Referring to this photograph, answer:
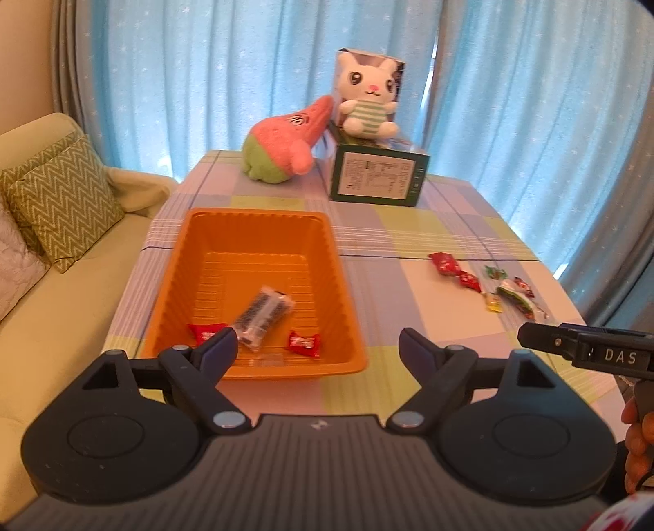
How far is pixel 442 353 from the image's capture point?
0.098m

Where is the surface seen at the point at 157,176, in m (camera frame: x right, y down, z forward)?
(-0.610, -0.307, 1.008)

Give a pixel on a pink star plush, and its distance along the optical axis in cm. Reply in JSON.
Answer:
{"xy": [282, 145], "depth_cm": 60.9}

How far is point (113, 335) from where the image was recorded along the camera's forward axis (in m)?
0.314

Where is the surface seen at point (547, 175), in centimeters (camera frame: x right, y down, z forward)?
(81.7, -29.8, 84.0)

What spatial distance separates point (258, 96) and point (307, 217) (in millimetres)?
619

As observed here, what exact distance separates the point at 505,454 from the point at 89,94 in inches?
60.38

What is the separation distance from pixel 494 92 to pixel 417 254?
63.9 cm

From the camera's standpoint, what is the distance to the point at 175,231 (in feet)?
1.602

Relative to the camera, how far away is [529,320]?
1.425ft

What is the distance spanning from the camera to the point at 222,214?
1.436 ft

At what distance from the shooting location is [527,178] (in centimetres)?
84.5

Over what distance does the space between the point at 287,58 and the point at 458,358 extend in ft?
3.226

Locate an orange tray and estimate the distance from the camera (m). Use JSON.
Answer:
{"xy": [261, 220], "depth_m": 0.452}

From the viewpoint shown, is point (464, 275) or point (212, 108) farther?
point (212, 108)

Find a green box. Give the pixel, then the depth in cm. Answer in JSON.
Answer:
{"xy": [378, 175], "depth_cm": 61.3}

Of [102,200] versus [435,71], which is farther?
[102,200]

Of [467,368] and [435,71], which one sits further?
[435,71]

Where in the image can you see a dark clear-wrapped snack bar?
(261, 312)

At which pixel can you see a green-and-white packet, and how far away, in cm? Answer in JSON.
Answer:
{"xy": [516, 300], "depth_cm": 45.4}

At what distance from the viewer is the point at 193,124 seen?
3.196 ft

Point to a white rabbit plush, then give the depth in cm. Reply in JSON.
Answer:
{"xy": [368, 104], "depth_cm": 54.8}

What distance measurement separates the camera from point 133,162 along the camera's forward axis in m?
1.127
